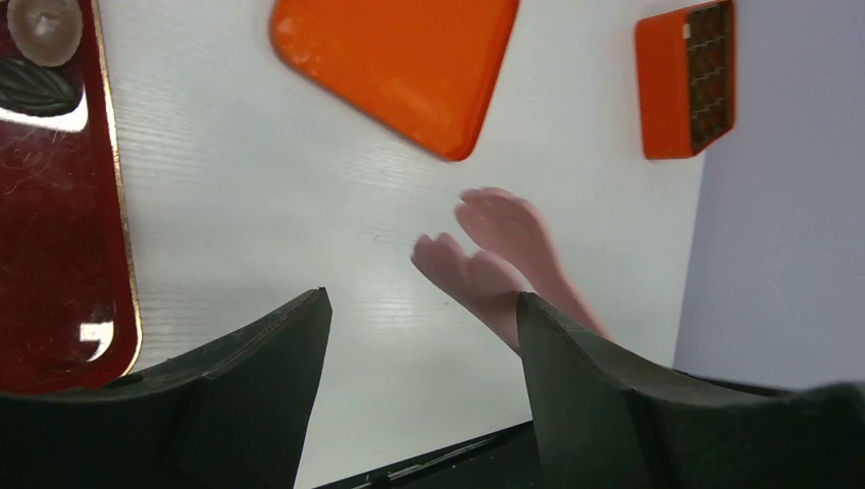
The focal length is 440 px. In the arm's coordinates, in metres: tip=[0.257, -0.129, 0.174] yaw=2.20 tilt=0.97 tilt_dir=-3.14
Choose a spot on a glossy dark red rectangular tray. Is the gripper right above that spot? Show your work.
Glossy dark red rectangular tray: at (70, 323)
Where the gripper would land: (256, 242)
Offset right in the picture ≈ -0.097 m
Offset up in the picture ≈ -0.032 m
Picture right, in the arm's axes = (cos(yaw), sin(yaw)) = (cos(2.20), sin(2.20)) = (-0.589, 0.808)
Picture up, in the arm's axes = (-sin(yaw), cos(yaw)) = (-0.808, -0.589)
Move = offset right × picture right + offset up × picture up = -0.097 × (-0.589, 0.808) + (-0.032) × (-0.808, -0.589) = (0.083, -0.060) m
Target = tip + move = (0.257, -0.129) + (0.083, -0.060) = (0.340, -0.189) m
Length of the move = √(0.083² + (-0.060)²) = 0.102 m
Lined up (within 0.02 m)? 0.102 ≥ 0.02, so no
